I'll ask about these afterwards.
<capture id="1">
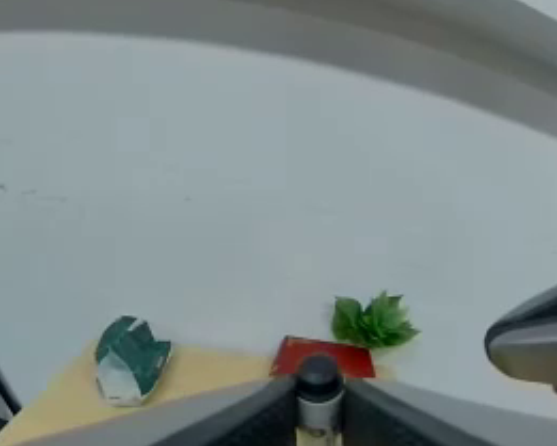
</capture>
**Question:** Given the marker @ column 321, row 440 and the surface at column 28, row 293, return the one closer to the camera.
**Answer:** marker @ column 321, row 440

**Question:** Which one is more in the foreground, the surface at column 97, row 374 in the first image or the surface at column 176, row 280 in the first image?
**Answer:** surface at column 97, row 374 in the first image

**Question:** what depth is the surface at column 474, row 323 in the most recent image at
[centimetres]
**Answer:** 63.5

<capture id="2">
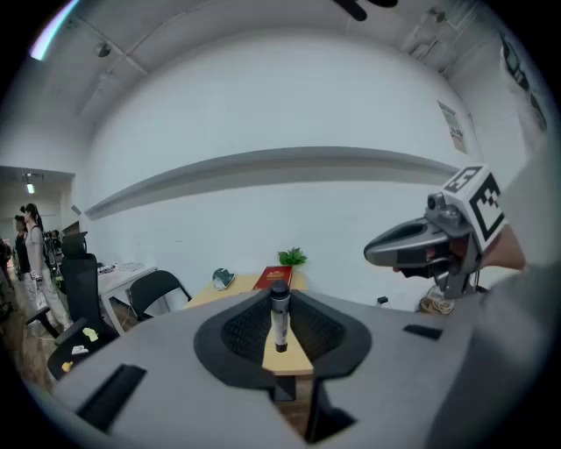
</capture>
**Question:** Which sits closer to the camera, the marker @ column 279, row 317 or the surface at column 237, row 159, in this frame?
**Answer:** marker @ column 279, row 317

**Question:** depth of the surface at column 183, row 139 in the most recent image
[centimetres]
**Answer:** 66.0

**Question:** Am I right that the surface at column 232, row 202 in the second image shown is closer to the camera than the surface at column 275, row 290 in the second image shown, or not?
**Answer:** nope

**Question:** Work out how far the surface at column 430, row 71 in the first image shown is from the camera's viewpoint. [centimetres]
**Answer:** 57.0

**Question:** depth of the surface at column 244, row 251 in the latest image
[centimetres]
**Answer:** 87.2

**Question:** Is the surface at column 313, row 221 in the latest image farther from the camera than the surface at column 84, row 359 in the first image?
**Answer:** yep

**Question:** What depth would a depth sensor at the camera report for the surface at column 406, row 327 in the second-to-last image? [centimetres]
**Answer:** 62.2

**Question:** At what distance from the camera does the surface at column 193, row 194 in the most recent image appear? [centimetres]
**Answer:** 85.5

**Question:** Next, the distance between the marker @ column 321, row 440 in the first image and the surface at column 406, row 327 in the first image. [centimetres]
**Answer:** 59.0

